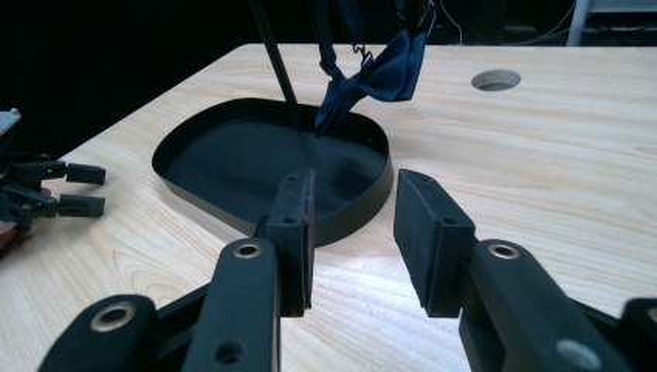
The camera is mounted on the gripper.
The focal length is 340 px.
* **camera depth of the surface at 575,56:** 36.5 cm.
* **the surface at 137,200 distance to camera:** 38.5 cm.
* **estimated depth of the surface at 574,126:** 28.8 cm.
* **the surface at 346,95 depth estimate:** 26.8 cm.
